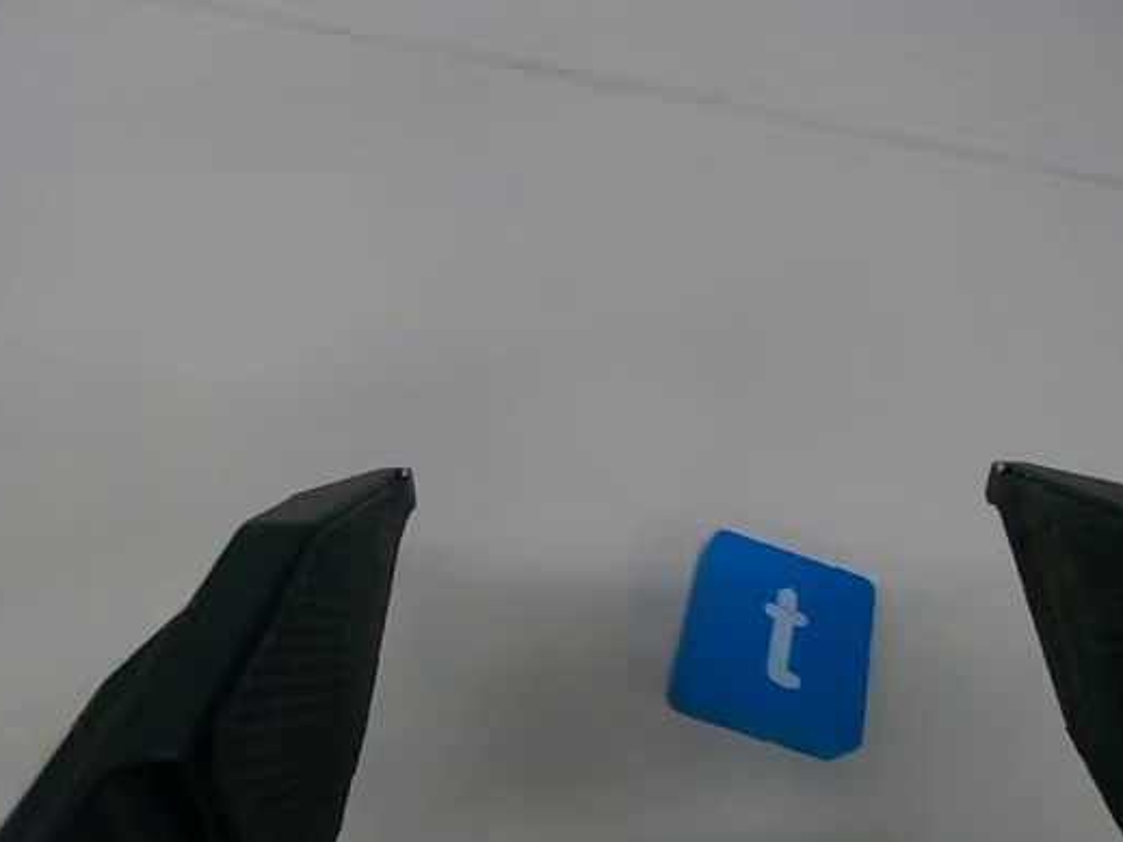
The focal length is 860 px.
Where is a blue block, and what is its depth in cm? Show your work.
Location: (780, 622)
Edges: (686, 616), (868, 674)
Apparent size = sqrt((868 - 686)**2 + (674 - 616)**2) = 191 px
Actual size ~ 3.4 cm
Depth = focal length * actual size / apparent size = 860 * 3.4 / 191 = 15.3 cm
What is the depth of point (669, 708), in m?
0.155
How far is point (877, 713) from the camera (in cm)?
16.2
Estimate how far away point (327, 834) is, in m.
0.076
